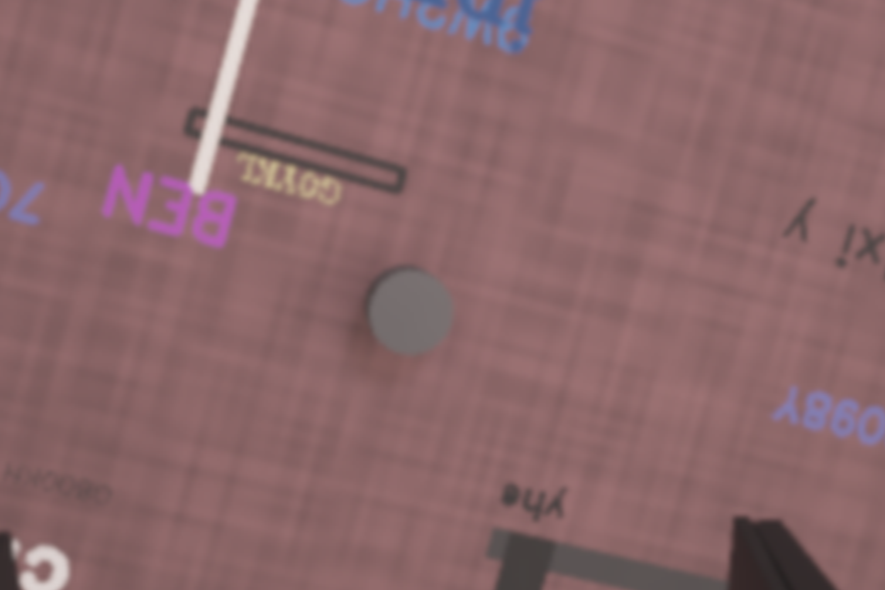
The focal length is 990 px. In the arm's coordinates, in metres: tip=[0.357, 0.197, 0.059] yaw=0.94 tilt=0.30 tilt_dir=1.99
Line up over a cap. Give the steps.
Cap: pixel (408, 310)
Spot straight below the gripper: (340, 433)
Offset right in the picture: about 0.014 m
Offset up in the picture: about 0.030 m
Picture right, in the arm's axes = (cos(yaw), sin(yaw)) = (cos(0.94), sin(0.94)) = (0.590, 0.808)
Picture up, in the arm's axes = (-sin(yaw), cos(yaw)) = (-0.808, 0.590)
Move = offset right * picture right + offset up * picture up = 0.014 * (0.590, 0.808) + 0.030 * (-0.808, 0.590) = (-0.016, 0.029) m
Goal = tip + move = (0.357, 0.197) + (-0.016, 0.029) = (0.341, 0.226) m
Distance to move = sqrt((-0.016)^2 + 0.029^2) = 0.033 m
Lined up to begin with (within 0.02 m)? 0.033 >= 0.02, so no
